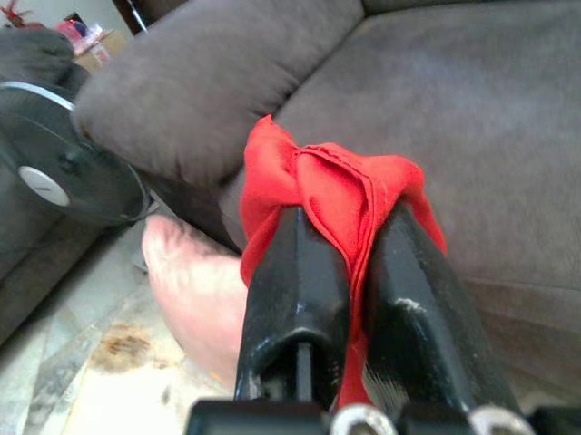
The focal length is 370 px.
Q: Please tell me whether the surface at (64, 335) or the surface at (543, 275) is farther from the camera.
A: The surface at (64, 335) is further.
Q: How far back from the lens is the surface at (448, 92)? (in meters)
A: Close to 0.445 m.
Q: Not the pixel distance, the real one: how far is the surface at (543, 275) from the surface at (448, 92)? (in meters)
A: approx 0.239 m
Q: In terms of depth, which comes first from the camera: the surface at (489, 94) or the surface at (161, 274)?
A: the surface at (489, 94)
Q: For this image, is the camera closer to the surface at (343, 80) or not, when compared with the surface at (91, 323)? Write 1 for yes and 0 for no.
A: 1
